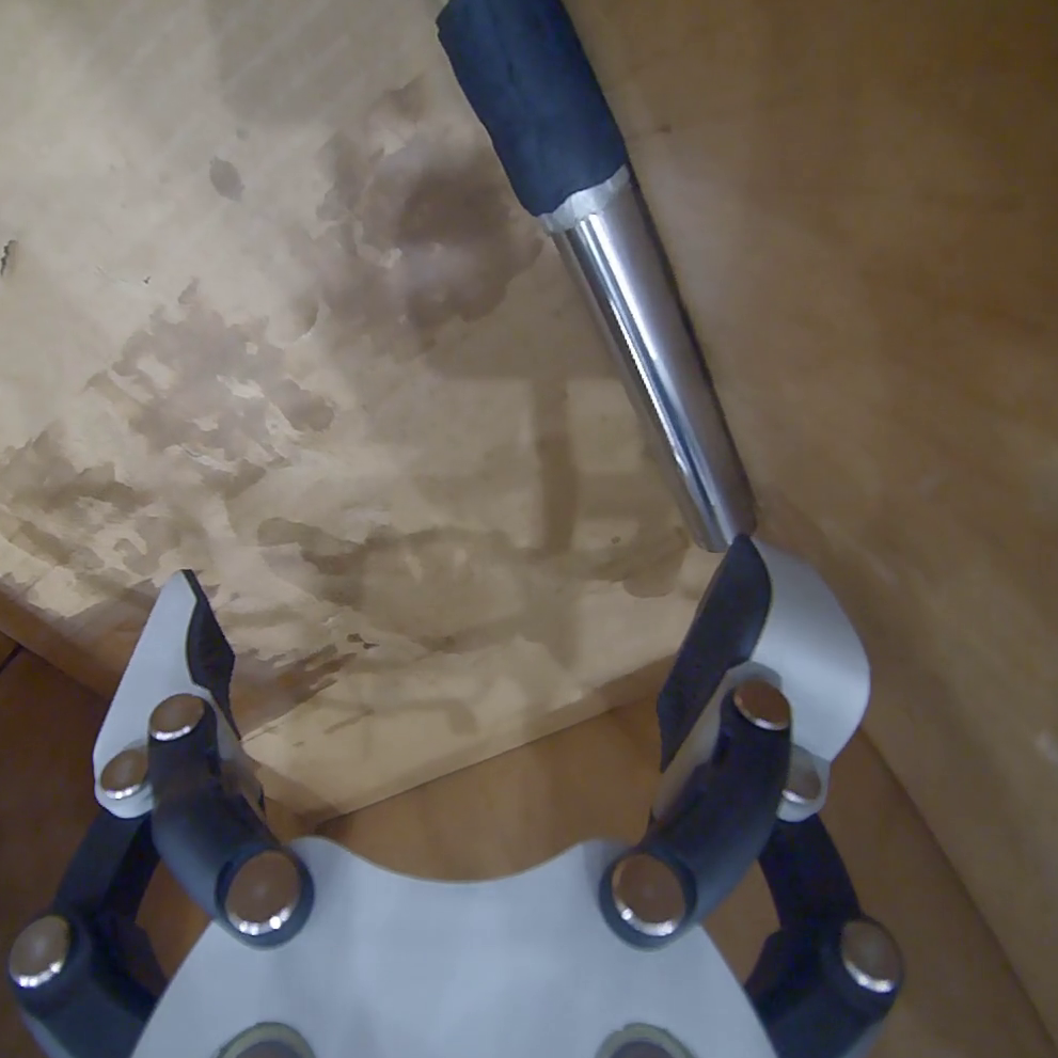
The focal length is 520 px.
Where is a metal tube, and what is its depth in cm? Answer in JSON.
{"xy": [611, 250], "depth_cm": 9.9}
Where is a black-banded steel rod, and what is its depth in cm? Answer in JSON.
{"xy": [507, 31], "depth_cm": 7.8}
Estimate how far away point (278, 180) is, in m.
0.10
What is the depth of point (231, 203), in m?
0.10
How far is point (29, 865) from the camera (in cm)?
15.1
